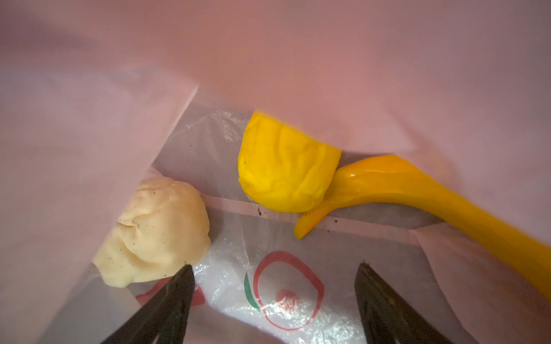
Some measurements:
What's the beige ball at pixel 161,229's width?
about 0.064 m
